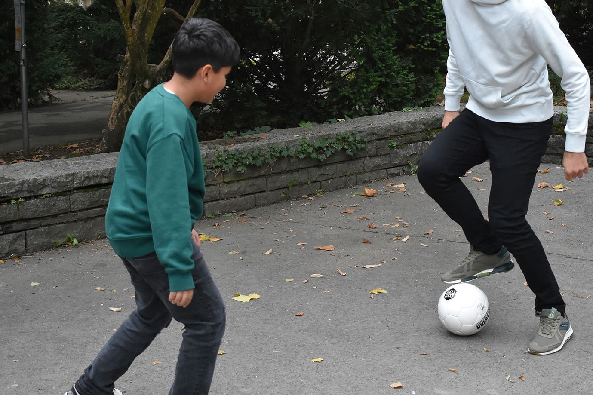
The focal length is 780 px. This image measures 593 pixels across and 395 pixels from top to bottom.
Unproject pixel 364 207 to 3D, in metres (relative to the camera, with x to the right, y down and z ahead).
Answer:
(0.61, 0.09, 6.93)

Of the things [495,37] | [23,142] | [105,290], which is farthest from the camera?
[23,142]

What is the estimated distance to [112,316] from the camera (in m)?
4.62

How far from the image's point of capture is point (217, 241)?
6042 millimetres

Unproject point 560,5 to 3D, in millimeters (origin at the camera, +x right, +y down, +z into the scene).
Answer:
(4066, -2960, 11742)

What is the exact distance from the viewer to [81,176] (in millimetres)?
5931

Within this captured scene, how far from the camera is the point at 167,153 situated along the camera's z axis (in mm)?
2824

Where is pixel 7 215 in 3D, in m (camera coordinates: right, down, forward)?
(-2.03, 0.13, 5.63)

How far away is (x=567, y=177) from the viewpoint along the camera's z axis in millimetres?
3761

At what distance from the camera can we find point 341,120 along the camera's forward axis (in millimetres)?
8108

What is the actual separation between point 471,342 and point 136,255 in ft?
6.41

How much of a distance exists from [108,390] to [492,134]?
2.26m

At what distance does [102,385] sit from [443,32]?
22.9 feet

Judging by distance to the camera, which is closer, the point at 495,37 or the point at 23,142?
the point at 495,37

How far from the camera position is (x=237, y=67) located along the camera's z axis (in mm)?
8986

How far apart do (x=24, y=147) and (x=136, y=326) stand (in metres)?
6.46

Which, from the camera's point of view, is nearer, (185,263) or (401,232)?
(185,263)

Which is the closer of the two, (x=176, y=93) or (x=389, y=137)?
(x=176, y=93)

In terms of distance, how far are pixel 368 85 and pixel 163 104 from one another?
619 cm

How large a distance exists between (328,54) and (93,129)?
13.1 feet

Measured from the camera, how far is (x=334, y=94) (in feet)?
30.0

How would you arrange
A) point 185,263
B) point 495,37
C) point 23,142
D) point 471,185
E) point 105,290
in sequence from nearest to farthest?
1. point 185,263
2. point 495,37
3. point 105,290
4. point 471,185
5. point 23,142

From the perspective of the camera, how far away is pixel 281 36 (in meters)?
9.05
